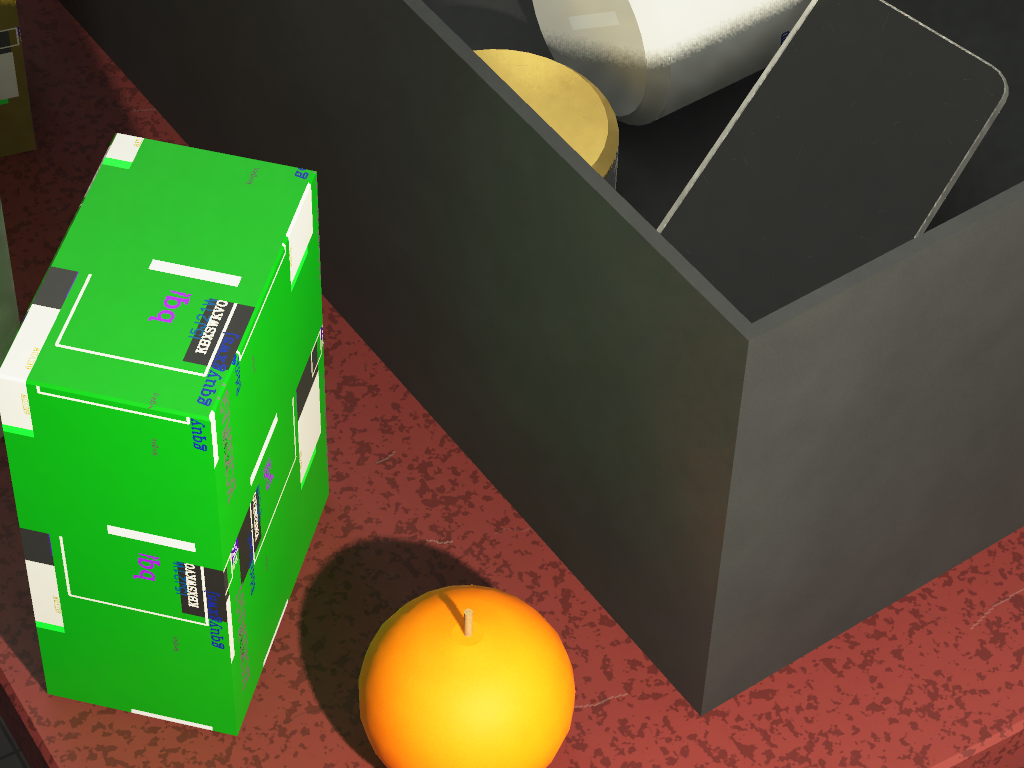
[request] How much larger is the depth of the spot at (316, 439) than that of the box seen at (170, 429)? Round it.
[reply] The difference in camera distance, the spot at (316, 439) minus the box seen at (170, 429), is 13 centimeters.
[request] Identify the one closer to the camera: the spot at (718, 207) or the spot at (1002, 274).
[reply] Between the spot at (718, 207) and the spot at (1002, 274), the one that comes first in depth is the spot at (1002, 274).
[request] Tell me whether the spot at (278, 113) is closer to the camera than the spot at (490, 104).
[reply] No
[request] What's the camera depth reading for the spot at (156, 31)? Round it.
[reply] The z-distance from the camera to the spot at (156, 31) is 101 centimeters.
